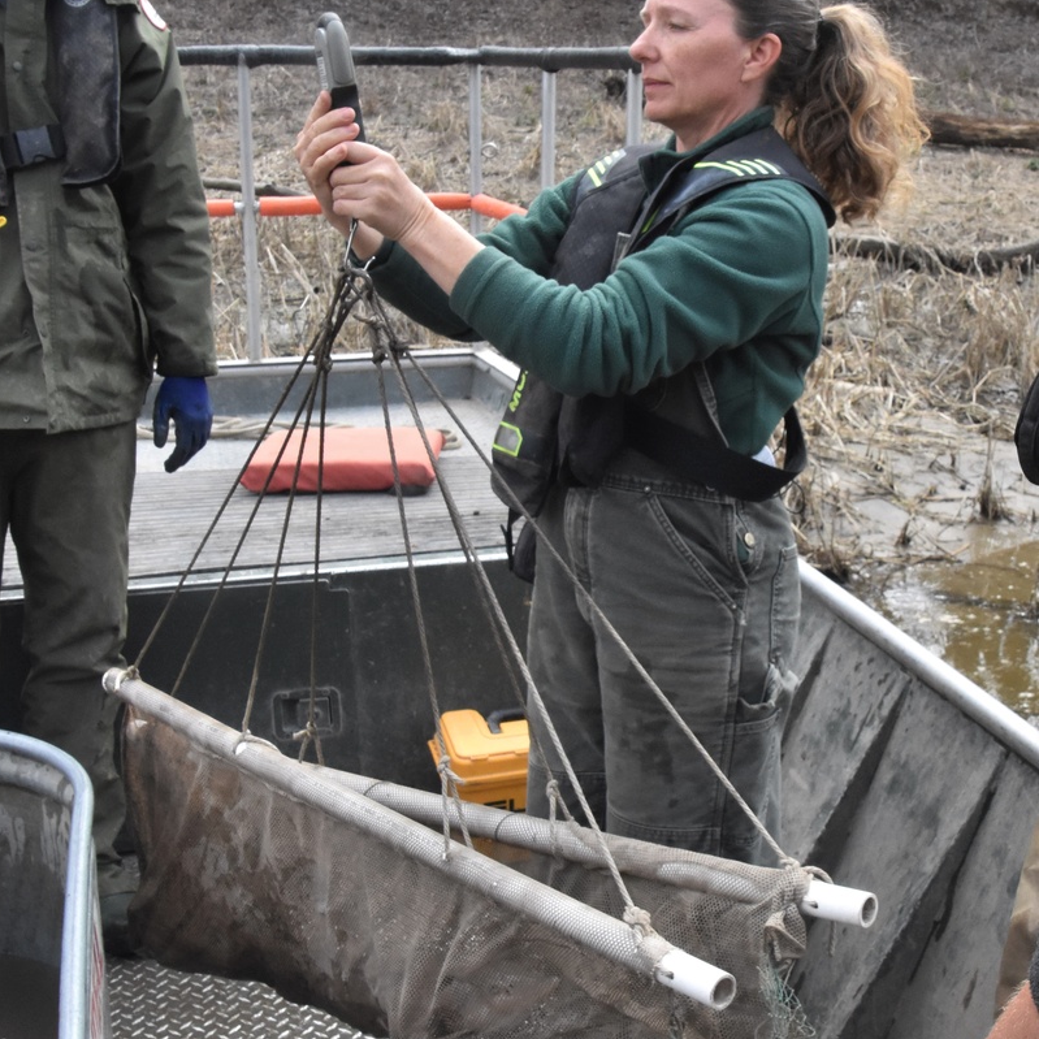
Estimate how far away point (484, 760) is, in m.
3.287
